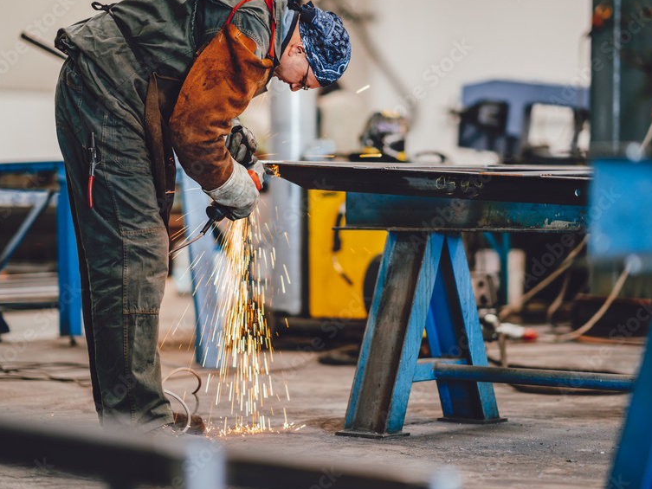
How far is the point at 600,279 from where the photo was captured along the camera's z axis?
5.08 m

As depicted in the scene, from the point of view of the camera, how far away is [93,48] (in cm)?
213

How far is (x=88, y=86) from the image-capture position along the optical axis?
212 centimetres

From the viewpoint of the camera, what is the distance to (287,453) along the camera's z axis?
2272 millimetres

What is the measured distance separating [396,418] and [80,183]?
1138 millimetres

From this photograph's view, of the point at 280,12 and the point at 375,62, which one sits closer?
the point at 280,12

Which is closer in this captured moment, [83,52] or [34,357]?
[83,52]

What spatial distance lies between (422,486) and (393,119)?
395cm

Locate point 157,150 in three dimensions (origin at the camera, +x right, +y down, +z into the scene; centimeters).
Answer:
(-43, -24, 217)

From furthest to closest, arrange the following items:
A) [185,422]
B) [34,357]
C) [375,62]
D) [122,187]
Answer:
[375,62] → [34,357] → [185,422] → [122,187]

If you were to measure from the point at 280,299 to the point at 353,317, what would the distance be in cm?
44

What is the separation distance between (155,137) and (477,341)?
1.26 meters

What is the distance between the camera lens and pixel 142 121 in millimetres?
2163

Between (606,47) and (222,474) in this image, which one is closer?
(222,474)

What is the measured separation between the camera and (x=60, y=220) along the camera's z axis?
4675 millimetres

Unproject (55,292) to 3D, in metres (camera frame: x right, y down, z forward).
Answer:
(-2.15, 0.38, 6.78)

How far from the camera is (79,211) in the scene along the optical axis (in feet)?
7.15

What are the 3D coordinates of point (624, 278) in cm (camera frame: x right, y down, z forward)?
(175, 20, 484)

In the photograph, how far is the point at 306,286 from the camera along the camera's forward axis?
15.7ft

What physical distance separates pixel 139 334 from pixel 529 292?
470 cm

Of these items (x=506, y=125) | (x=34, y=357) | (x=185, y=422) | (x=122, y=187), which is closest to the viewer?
(x=122, y=187)

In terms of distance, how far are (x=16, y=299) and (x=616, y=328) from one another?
431 cm

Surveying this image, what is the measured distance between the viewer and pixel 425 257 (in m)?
2.52
